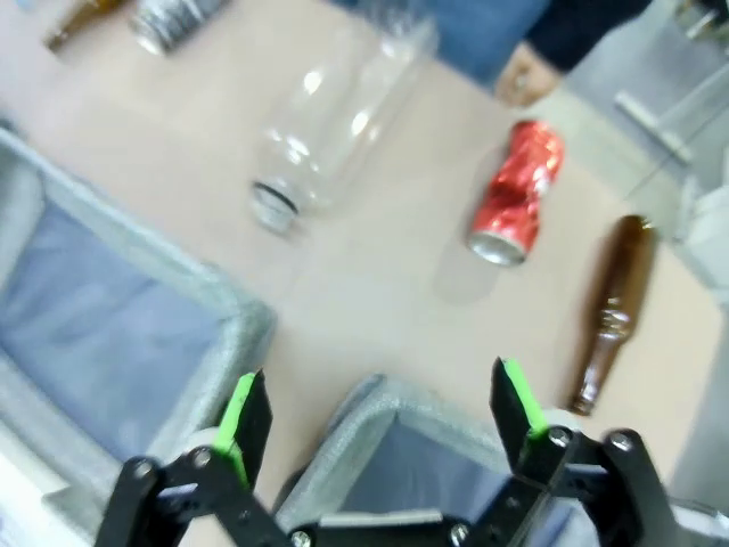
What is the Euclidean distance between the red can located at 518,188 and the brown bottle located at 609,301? 130 mm
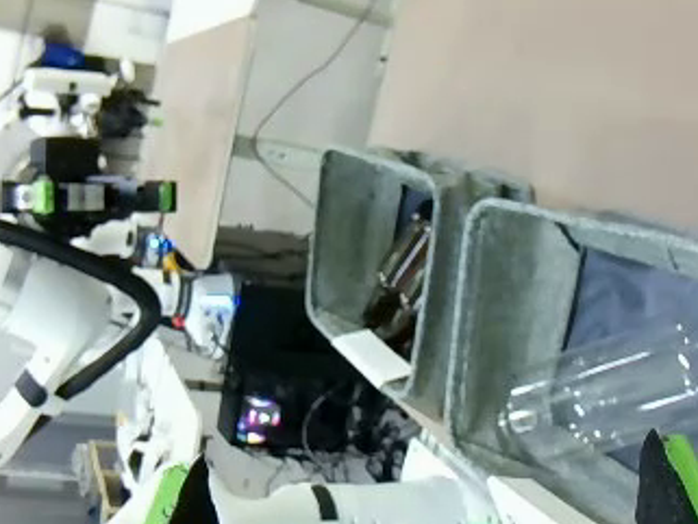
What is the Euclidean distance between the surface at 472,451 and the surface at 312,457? 2099 mm
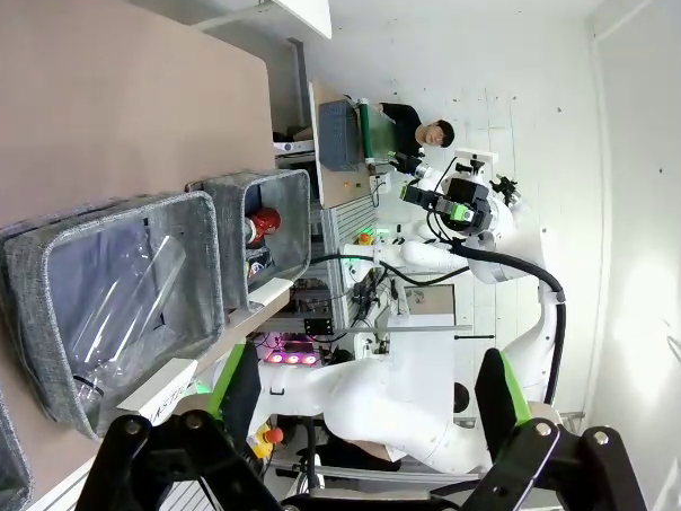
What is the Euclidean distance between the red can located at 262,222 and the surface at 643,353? 2698 mm
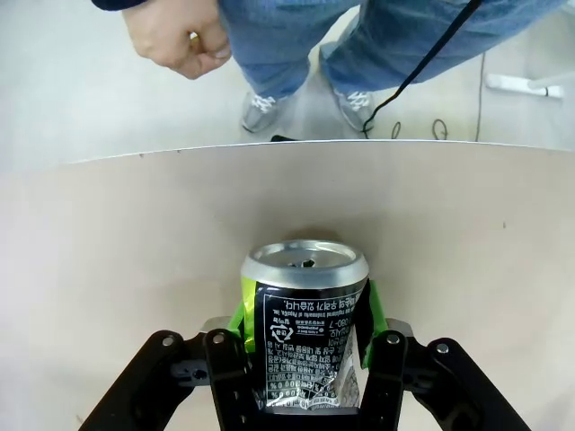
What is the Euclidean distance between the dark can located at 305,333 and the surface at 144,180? 98 mm
